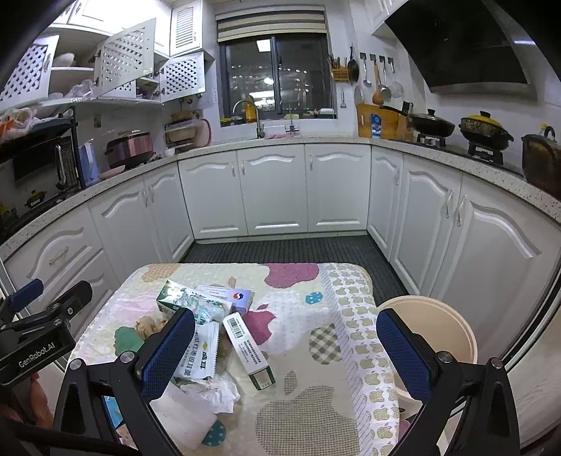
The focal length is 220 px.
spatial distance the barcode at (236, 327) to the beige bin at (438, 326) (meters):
0.47
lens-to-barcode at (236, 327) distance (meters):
0.28
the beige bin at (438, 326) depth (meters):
0.40
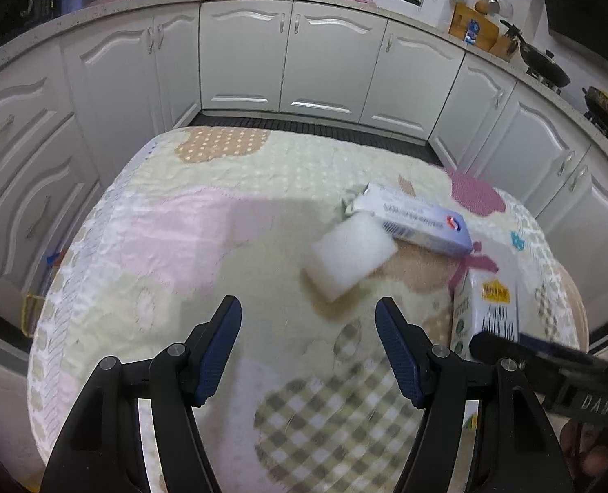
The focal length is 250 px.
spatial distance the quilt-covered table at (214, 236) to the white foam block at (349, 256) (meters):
0.10
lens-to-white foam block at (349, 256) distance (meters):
0.15
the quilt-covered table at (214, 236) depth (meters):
0.19
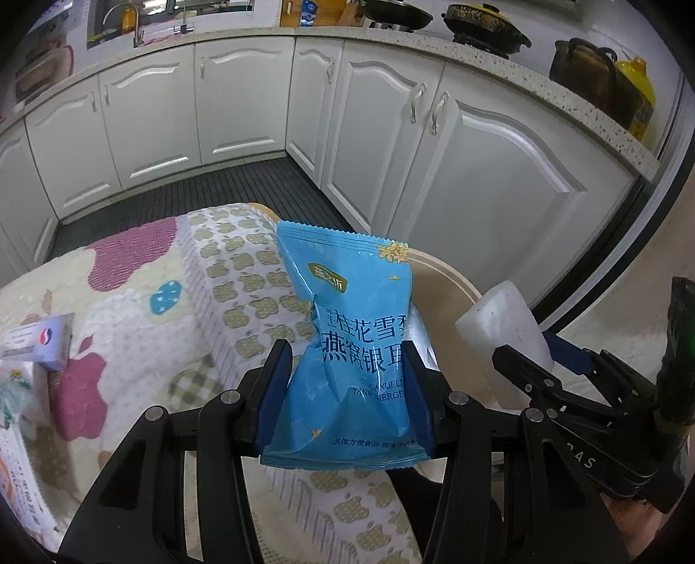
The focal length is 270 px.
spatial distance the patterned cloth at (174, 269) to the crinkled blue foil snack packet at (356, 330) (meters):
0.18
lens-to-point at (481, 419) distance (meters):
0.06
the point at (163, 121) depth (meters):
0.84
